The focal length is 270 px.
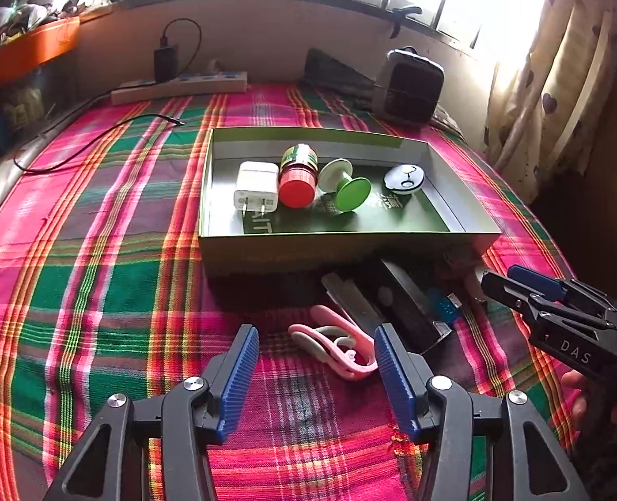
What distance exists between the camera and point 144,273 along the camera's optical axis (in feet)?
0.51

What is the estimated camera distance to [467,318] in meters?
0.18

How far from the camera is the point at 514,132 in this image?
0.45 m

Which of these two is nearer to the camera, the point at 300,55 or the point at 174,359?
the point at 174,359

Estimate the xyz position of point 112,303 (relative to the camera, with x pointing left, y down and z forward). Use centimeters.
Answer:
(12.3, 3.2, 13.6)

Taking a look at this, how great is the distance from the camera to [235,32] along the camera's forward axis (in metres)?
0.40

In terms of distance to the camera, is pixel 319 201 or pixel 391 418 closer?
pixel 391 418

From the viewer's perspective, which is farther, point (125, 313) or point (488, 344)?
point (488, 344)

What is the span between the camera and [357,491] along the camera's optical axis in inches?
3.66

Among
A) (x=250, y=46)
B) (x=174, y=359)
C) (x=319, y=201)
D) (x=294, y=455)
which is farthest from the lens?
(x=250, y=46)

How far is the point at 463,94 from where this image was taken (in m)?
0.56

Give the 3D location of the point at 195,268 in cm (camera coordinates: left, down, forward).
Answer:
(7.3, 1.1, 16.4)

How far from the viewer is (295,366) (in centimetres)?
13.6

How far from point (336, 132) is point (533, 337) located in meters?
0.25

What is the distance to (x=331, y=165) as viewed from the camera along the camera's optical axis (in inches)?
8.41

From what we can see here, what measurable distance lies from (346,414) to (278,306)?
0.07 meters

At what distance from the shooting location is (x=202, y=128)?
0.29 metres

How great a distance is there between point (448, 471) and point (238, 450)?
10.1cm

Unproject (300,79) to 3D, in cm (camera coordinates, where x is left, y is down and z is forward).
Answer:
(2.0, -37.3, 50.9)

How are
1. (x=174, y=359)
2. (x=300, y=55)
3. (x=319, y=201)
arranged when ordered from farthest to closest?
(x=300, y=55) > (x=319, y=201) > (x=174, y=359)

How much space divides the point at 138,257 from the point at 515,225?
41.4 centimetres

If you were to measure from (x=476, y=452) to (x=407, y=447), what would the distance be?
51 millimetres

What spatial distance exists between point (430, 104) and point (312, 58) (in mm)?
265
